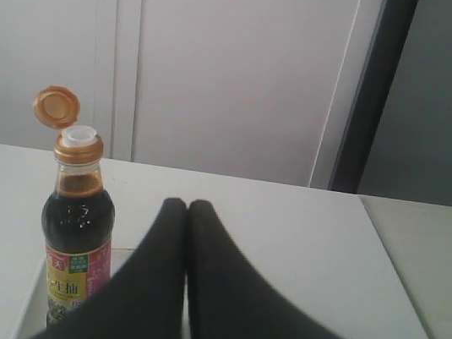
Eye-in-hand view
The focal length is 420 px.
depth at the bottle - 365mm.
the open cap aperture needed - 39mm.
measured distance the tray seen at (32, 308) to the bottle seen at (76, 232) - 172mm.
